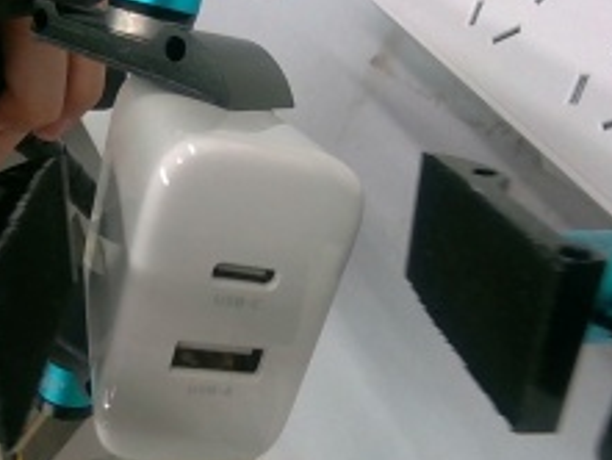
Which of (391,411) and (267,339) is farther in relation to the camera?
(391,411)

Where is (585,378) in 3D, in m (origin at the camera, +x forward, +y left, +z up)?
(0.169, -0.070, -0.038)

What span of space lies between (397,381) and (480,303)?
108mm

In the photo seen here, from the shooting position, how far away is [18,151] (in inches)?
7.01

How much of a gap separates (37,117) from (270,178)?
0.110 metres

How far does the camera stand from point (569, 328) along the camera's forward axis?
0.085 meters

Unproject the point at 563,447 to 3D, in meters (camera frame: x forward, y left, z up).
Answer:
(0.167, -0.064, -0.056)

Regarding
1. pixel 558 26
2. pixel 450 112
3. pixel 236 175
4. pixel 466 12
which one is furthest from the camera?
pixel 450 112

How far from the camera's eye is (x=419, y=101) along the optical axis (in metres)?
0.228

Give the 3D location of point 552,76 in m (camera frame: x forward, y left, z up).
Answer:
(0.166, -0.061, 0.039)

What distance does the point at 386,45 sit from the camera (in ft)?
0.809

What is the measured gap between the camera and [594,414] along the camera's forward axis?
16.6 cm

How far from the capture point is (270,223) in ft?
0.287

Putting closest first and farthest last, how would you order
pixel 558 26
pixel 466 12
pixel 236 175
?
pixel 236 175 → pixel 558 26 → pixel 466 12

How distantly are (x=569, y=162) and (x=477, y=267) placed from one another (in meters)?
0.070

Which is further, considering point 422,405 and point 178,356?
point 422,405

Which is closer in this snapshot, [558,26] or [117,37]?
[117,37]

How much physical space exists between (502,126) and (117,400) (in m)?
0.156

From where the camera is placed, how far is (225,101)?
0.089 m

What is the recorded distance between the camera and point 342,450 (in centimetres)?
20.6

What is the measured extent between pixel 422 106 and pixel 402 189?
0.103 ft

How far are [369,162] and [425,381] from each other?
83 mm

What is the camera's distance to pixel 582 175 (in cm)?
15.4
